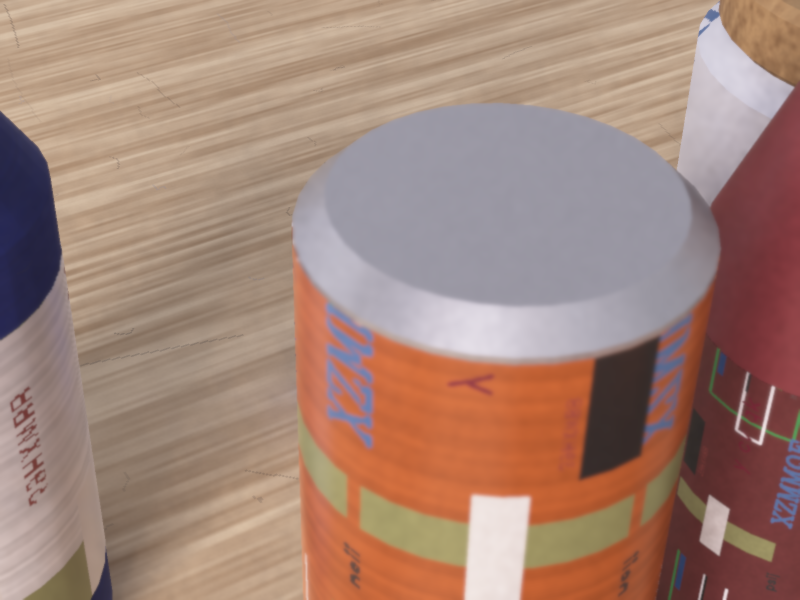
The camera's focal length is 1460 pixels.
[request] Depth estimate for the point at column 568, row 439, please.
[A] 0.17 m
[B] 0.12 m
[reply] A
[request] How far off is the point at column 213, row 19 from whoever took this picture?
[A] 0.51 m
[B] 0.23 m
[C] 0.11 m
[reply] A
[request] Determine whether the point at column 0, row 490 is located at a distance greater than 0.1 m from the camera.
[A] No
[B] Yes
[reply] B
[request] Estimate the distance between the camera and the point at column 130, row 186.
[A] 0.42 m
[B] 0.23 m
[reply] A
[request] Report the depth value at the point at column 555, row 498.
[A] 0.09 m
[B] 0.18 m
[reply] B
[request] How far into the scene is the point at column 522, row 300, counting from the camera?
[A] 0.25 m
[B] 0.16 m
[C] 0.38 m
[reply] B
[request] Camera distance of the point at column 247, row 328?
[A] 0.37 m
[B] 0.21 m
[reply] A
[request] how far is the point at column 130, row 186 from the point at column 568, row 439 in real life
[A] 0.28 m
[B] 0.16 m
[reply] A
